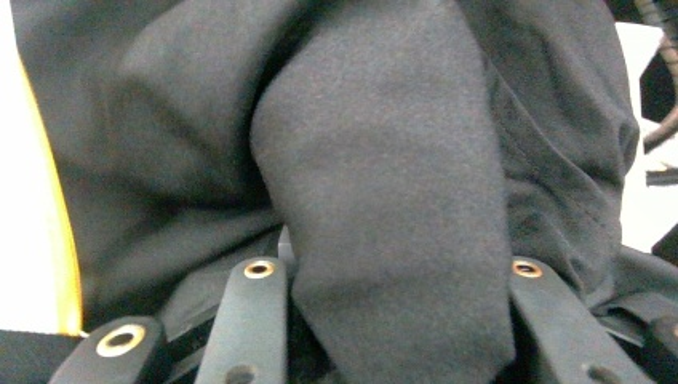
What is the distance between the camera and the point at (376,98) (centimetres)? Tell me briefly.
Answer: Looks like 7 cm.
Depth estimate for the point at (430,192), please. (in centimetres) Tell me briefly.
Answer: Roughly 6 cm.
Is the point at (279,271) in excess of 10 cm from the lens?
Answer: no
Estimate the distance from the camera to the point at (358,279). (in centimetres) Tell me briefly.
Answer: Maybe 6 cm.
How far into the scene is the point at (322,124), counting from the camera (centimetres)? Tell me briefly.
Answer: Estimated at 7 cm.
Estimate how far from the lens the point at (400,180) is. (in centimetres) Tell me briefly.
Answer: Roughly 7 cm from the viewpoint.
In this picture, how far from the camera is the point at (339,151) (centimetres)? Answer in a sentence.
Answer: It's about 7 cm away.
